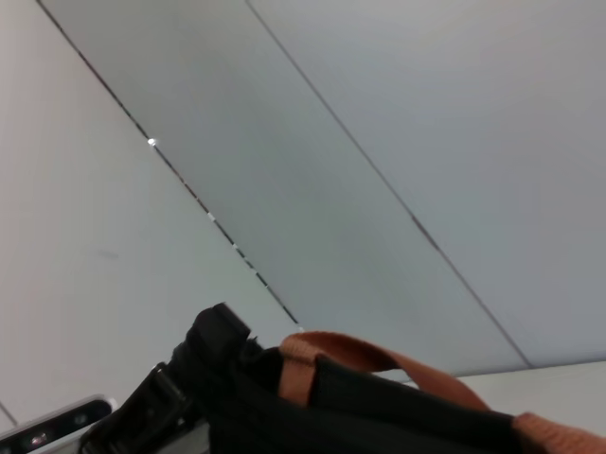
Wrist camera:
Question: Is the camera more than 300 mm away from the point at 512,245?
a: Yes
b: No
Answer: a: Yes

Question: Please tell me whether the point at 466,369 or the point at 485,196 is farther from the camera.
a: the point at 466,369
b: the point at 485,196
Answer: a: the point at 466,369

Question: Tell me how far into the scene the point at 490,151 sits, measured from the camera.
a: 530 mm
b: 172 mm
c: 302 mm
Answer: a: 530 mm

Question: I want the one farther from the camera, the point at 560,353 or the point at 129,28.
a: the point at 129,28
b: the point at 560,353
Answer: a: the point at 129,28

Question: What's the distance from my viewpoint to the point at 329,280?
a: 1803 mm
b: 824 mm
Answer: b: 824 mm

